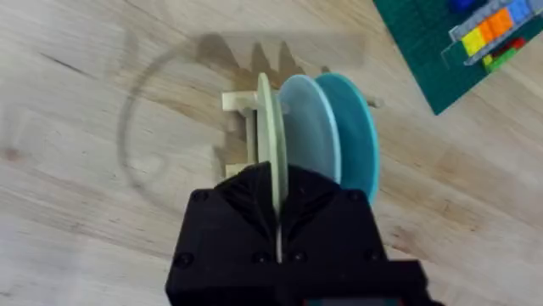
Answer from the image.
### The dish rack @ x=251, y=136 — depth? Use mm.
277 mm

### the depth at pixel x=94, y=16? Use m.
0.240 m

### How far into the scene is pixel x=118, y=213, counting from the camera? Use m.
0.278 m

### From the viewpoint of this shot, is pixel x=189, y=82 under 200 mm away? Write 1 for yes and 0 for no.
0

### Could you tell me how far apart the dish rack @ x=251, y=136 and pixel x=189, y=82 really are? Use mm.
70 mm

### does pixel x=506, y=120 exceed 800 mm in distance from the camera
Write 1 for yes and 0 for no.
0

